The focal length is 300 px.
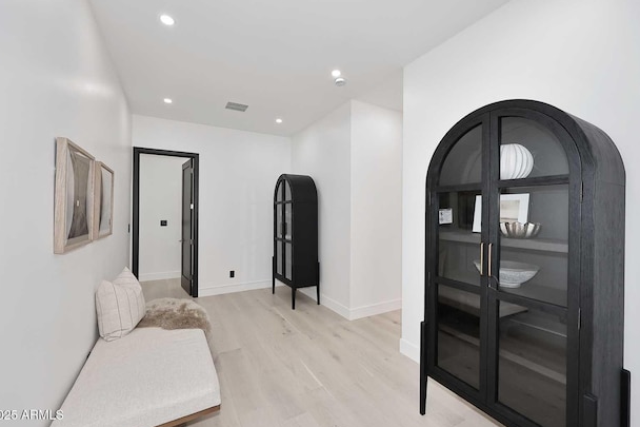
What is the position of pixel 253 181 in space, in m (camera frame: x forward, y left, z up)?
(4.80, 1.08, 0.51)

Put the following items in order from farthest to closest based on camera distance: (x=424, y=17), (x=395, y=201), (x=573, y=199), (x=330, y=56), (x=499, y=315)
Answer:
(x=395, y=201) > (x=330, y=56) > (x=424, y=17) > (x=499, y=315) > (x=573, y=199)

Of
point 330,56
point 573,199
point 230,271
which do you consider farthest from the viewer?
point 230,271

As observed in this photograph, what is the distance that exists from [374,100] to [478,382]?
9.53 ft

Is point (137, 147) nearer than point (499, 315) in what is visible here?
No

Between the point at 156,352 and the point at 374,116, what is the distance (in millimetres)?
3156

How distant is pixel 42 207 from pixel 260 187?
366 cm

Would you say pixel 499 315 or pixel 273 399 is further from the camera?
pixel 273 399

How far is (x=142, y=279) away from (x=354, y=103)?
4.87 metres

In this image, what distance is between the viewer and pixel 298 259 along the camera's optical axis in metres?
3.89

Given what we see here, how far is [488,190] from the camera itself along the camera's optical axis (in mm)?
1493

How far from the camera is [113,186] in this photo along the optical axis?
256cm

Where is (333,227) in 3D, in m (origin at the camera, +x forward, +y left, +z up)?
(3.80, -0.17, -0.17)

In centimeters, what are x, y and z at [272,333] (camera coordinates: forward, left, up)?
(311, 50, -125)

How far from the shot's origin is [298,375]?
2.33 meters

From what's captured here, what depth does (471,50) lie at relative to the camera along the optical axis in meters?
2.05

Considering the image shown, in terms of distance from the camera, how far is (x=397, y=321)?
3.43 meters

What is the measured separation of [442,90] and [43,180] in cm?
247

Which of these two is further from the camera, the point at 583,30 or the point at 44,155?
the point at 583,30

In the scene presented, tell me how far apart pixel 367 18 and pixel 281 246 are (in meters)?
3.04

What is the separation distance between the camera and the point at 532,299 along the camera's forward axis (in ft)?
4.40

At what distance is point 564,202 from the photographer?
1249 millimetres

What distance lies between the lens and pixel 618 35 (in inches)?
54.2
